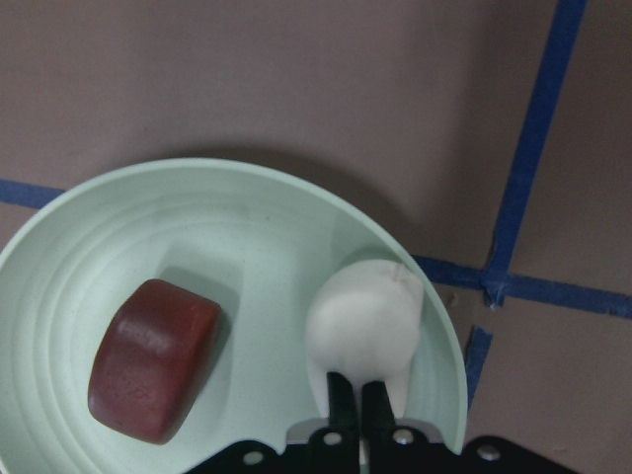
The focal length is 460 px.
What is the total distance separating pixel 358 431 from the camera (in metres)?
0.131

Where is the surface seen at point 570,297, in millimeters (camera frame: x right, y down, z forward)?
(105, 24, 190)

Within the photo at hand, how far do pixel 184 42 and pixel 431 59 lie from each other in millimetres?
93

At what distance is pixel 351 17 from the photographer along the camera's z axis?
0.168 m

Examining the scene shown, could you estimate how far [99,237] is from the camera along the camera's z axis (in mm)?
184

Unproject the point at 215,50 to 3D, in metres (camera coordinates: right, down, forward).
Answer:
(-0.039, -0.071, 0.173)

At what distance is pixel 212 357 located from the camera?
0.665 feet

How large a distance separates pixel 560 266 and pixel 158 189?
0.162 meters

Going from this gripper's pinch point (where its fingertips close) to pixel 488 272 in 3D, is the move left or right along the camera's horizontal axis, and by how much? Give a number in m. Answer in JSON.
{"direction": "right", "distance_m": 0.058}

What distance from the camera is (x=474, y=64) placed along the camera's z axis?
17.0 cm

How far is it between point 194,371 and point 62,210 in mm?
76

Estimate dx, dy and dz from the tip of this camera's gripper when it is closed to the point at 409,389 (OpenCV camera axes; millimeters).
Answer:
(25, 5, 30)

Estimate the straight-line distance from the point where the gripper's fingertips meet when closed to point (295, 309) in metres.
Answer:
0.049

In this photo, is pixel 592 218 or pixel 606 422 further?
pixel 606 422

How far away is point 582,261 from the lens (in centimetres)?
18.6

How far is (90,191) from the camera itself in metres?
0.162

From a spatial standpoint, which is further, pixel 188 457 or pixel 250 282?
pixel 188 457

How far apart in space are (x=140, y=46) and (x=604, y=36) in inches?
6.75

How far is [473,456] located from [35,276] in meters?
0.172

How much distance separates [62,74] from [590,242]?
22.0 cm

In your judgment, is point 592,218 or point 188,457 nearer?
point 592,218

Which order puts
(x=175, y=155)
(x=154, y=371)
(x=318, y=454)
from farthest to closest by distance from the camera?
(x=175, y=155)
(x=154, y=371)
(x=318, y=454)

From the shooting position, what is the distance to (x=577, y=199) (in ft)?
0.590

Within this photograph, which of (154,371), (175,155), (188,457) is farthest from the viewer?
(188,457)

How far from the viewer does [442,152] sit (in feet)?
0.585

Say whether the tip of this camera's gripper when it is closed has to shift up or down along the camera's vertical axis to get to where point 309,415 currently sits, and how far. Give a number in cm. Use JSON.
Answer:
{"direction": "down", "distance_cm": 2.2}

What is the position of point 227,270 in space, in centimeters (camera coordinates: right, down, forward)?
(-3.8, 1.3, 19.2)
